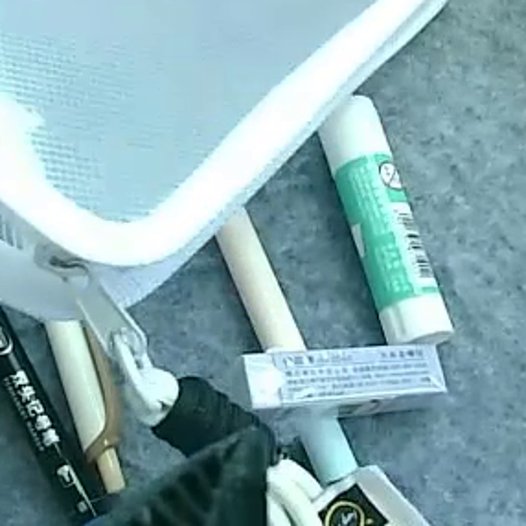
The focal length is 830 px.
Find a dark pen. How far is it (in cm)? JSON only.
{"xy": [26, 400], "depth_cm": 23.3}
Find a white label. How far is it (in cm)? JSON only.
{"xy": [344, 376], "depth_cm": 22.8}
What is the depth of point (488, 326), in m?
0.259
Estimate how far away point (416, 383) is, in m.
0.236
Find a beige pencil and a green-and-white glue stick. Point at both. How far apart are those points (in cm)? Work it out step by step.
Beige pencil: at (256, 284), depth ≈ 24.6 cm
Green-and-white glue stick: at (385, 225), depth ≈ 24.8 cm
Gap across the image ≈ 4.2 cm
Depth gap = 24.8 - 24.6 = 0.2 cm
Total distance = √(gap across the image² + depth gap²) = √(4.2² + 0.2²) = 4.2 cm
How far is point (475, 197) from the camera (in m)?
0.271
